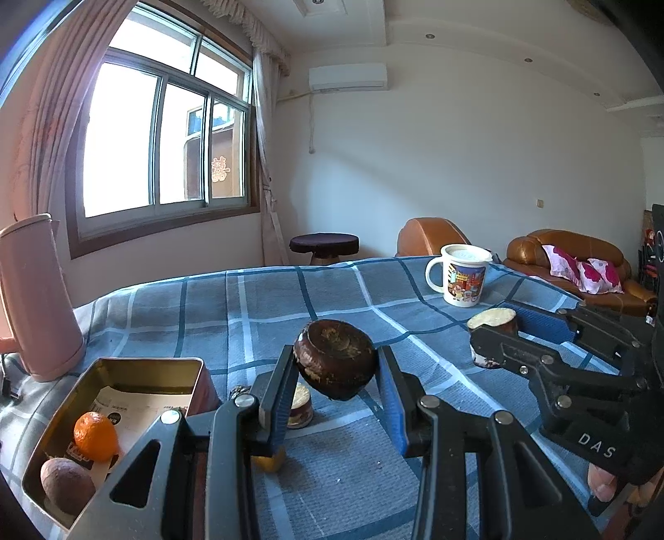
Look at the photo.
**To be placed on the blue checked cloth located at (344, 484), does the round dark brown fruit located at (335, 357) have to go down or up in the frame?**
down

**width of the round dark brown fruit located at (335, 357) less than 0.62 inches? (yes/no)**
no

